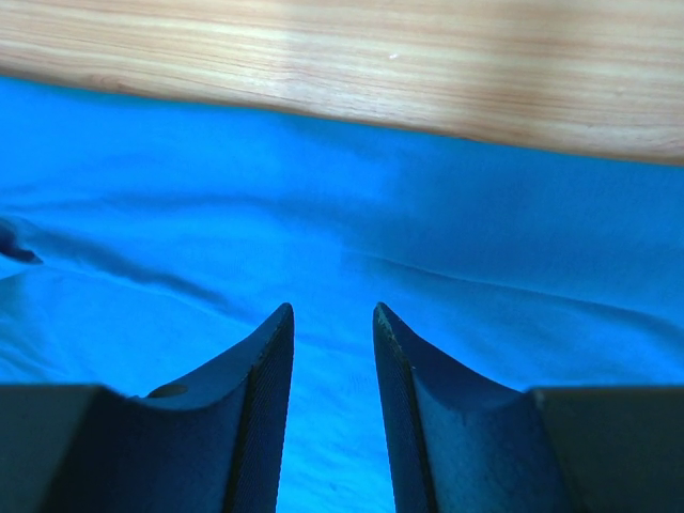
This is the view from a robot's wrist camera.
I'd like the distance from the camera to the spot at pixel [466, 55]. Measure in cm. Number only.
12.2
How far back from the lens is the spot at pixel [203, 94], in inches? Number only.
6.3
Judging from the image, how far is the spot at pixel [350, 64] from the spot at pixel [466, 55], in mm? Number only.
37
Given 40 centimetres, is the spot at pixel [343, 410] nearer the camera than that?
yes
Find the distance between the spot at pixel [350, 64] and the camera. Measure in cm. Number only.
13.5
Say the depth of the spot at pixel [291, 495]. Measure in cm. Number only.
26.2
